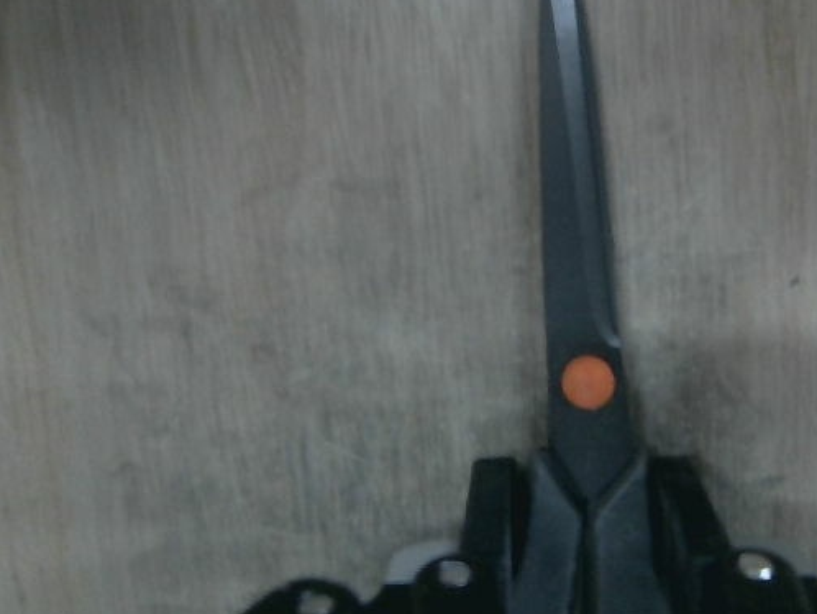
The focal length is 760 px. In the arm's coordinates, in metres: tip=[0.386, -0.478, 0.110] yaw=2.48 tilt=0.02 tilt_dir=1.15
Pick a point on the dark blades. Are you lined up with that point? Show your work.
Dark blades: at (573, 245)
Going straight down, the gripper lands at: (581, 506)
Offset right in the picture: about -0.002 m
Offset up in the picture: about 0.058 m
Picture right, in the arm's axes = (cos(yaw), sin(yaw)) = (cos(2.48), sin(2.48)) = (-0.789, 0.614)
Picture up, in the arm's axes = (-sin(yaw), cos(yaw)) = (-0.614, -0.789)
Move = offset right * picture right + offset up * picture up = -0.002 * (-0.789, 0.614) + 0.058 * (-0.614, -0.789) = (-0.034, -0.047) m
New position = tip + move = (0.386, -0.478) + (-0.034, -0.047) = (0.352, -0.525) m
Length of the move = sqrt((-0.034)^2 + (-0.047)^2) = 0.058 m
Lined up (within 0.02 m)? 0.058 >= 0.02, so no
